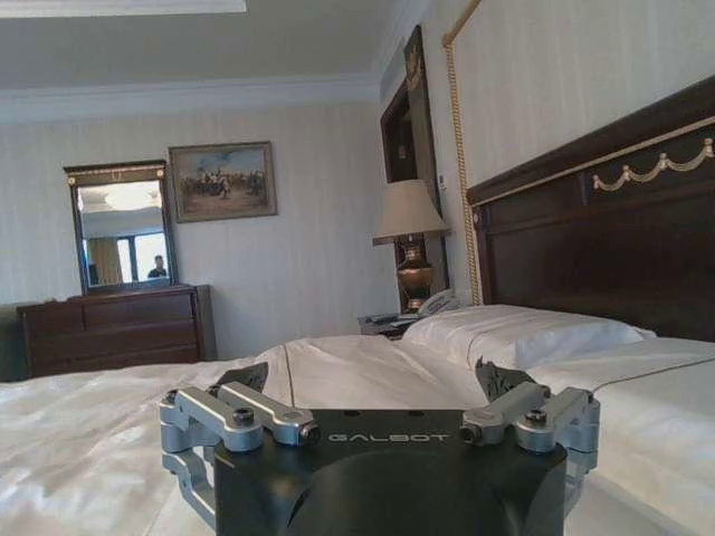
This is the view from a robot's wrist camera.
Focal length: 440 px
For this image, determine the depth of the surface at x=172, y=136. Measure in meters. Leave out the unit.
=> 3.56
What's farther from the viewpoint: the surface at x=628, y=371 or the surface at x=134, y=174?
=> surface at x=134, y=174
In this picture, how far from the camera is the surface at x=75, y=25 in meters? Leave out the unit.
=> 2.61
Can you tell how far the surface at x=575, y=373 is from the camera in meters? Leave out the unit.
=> 0.79
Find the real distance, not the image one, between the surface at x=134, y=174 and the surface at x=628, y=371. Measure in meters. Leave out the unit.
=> 3.64
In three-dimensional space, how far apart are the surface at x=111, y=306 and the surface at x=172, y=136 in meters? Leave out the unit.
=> 1.46
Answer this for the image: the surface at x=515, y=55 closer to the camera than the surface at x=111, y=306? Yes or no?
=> yes
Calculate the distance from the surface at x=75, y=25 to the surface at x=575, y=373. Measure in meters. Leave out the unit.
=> 3.23
